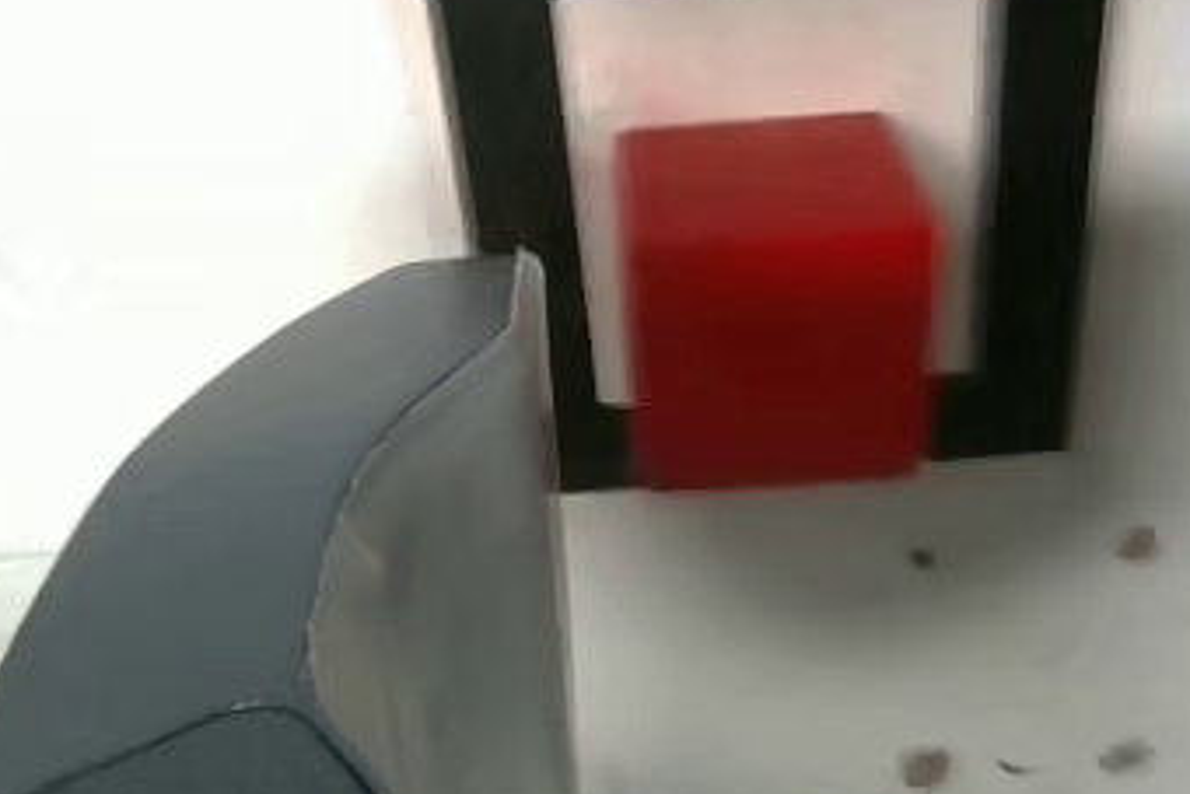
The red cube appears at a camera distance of 172 mm.
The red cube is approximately 39 mm in width.
